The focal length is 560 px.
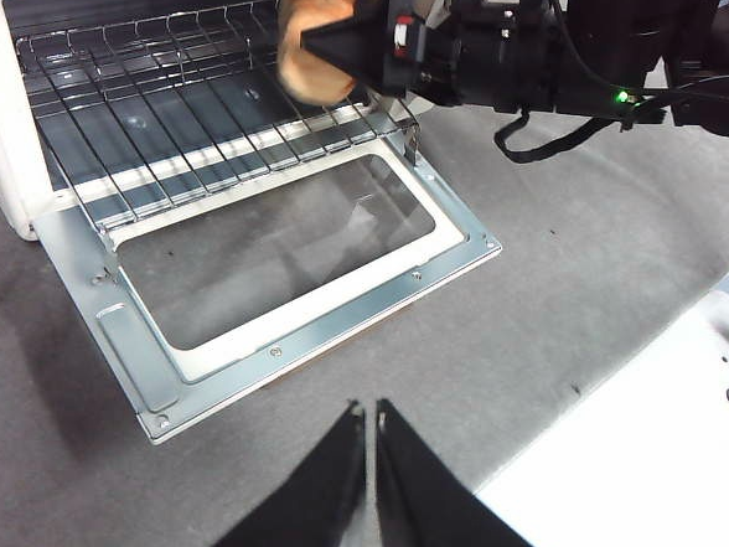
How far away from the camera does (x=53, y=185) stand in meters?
0.35

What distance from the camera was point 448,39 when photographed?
342 mm

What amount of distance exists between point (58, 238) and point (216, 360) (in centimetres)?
12.2

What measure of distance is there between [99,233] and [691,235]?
0.56m

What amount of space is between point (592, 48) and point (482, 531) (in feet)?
0.97

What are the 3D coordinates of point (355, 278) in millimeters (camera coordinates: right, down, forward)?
(-7, 4, 398)

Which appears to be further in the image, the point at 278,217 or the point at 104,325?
the point at 278,217

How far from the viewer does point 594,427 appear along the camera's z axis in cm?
43.3

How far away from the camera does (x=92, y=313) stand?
328 millimetres

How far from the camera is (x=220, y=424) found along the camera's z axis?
357mm

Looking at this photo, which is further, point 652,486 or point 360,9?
point 652,486

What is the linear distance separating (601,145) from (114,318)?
0.54 m

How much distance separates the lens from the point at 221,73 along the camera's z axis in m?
0.47

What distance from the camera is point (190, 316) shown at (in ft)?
1.27

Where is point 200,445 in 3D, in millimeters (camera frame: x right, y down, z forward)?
(-101, 106, 347)

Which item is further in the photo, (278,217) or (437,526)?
(278,217)

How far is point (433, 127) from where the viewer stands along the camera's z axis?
56.7 centimetres
